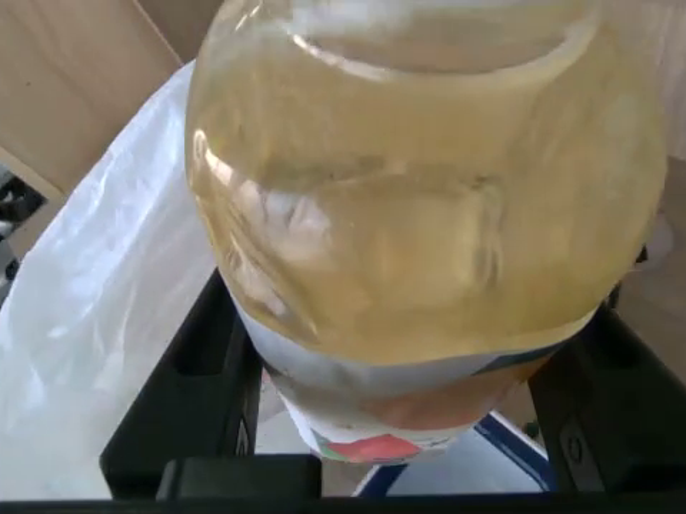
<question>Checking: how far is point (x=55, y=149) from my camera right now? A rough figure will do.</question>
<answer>618 millimeters</answer>
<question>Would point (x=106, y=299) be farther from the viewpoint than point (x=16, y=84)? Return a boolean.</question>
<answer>false</answer>
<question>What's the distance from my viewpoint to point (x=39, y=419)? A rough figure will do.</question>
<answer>291 millimeters</answer>
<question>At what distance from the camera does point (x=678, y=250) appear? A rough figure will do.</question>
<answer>320 millimeters</answer>
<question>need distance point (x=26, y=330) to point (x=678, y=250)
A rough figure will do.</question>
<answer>419 millimeters</answer>
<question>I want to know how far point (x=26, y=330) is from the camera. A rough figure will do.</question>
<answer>267 millimeters</answer>
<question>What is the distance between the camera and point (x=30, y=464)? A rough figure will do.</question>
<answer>285 millimeters</answer>
